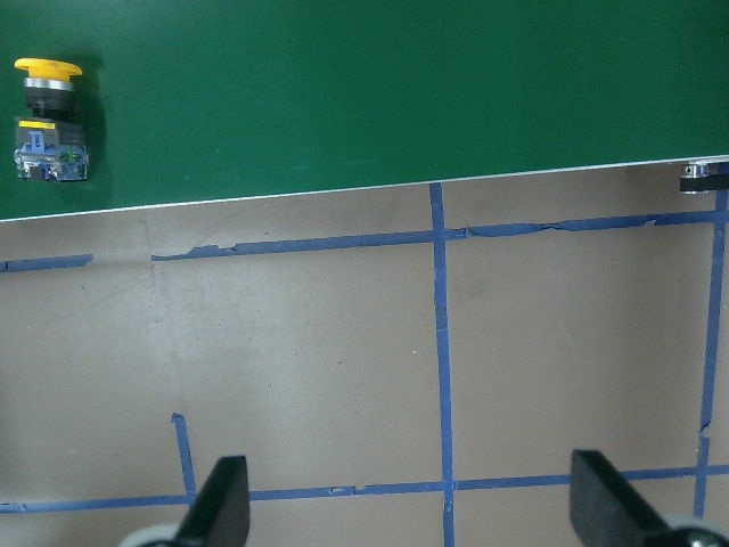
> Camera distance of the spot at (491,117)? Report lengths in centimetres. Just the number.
35.9
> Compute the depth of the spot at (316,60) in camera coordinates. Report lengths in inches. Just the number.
14.0
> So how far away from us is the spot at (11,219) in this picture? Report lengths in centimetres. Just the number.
37.9
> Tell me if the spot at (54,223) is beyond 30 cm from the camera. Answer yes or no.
Yes.
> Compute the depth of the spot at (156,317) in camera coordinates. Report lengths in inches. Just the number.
18.5
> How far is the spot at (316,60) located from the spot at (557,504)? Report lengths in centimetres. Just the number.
44.6
